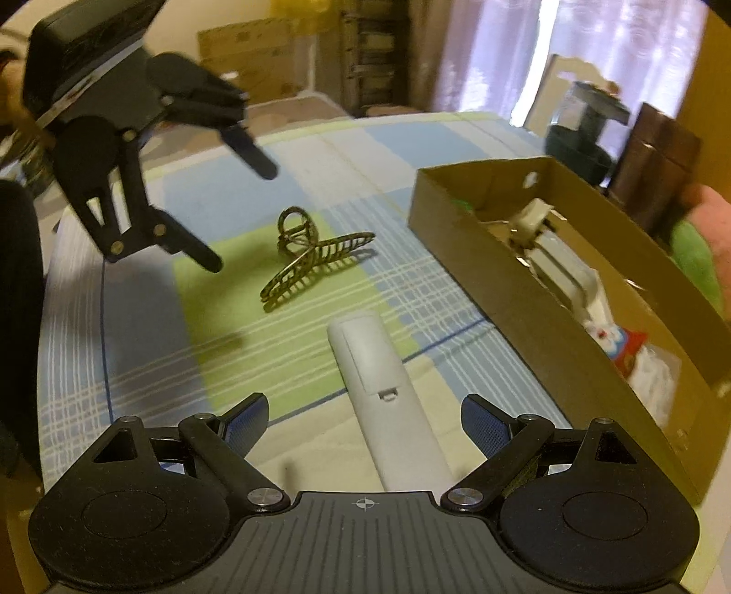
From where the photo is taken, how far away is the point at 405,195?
34.7 cm

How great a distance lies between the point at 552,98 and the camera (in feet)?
3.134

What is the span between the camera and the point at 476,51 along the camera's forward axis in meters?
1.277

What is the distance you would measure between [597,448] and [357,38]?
2249 mm

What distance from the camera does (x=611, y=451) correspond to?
6.8cm

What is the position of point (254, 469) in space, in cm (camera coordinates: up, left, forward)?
(-3.3, 2.4, 6.5)

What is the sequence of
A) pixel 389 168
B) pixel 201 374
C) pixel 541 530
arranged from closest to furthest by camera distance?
pixel 541 530, pixel 201 374, pixel 389 168

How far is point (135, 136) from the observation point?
0.143 meters

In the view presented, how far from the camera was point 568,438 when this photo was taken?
78mm

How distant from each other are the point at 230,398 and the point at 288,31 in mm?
1556

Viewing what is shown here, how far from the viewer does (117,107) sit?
133 mm

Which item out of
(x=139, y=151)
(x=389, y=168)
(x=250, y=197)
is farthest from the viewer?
(x=389, y=168)

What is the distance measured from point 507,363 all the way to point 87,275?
37.6 centimetres

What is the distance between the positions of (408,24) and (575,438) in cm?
237.4

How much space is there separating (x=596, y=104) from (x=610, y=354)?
0.407 meters

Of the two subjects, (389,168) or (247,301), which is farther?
(389,168)

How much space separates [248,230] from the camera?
0.952 ft

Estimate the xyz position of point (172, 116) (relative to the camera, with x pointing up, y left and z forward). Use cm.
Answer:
(13.0, 12.5, 16.8)

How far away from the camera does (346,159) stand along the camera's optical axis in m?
0.384

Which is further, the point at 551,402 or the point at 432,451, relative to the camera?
the point at 551,402

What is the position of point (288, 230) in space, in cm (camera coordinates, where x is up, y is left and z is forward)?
(7.3, 6.6, 28.1)

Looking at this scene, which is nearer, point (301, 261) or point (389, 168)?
point (301, 261)

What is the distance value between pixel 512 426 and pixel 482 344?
156 millimetres
